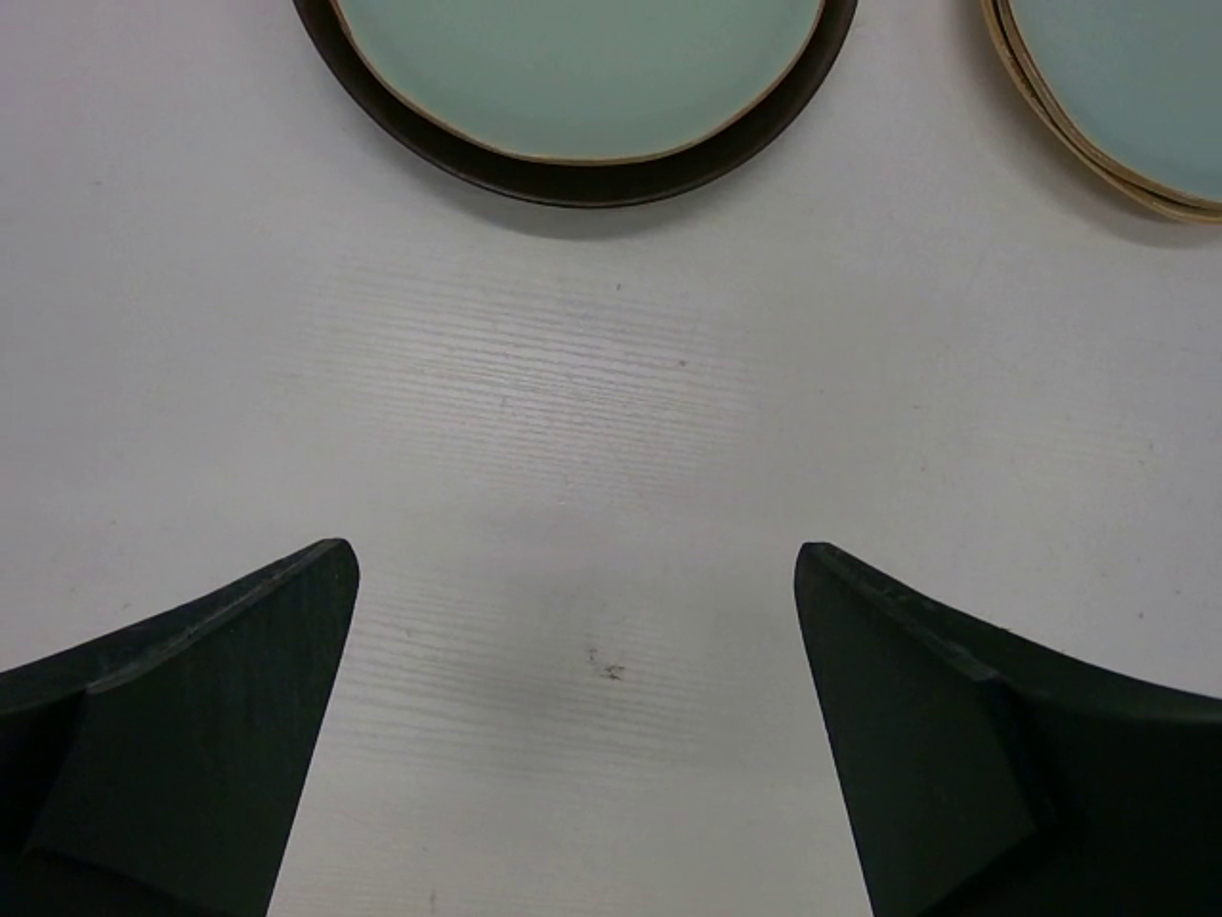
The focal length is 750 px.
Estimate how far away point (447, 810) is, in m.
0.30
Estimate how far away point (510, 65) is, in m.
0.28
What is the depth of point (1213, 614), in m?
0.32
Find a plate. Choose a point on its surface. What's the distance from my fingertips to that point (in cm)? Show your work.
Where the fingertips would meet: pixel (575, 556), depth ≈ 14.9 cm
Plate: pixel (541, 81), depth ≈ 28.5 cm
Forward = object depth - fingertip depth = 28.5 - 14.9 = 13.6 cm
Right of the fingertips ≈ -1.8 cm
Down from the fingertips ≈ -16.7 cm
Straight-line distance = √(forward² + right² + down²) = √(13.6² + (-1.8)² + (-16.7)²) = 21.6 cm
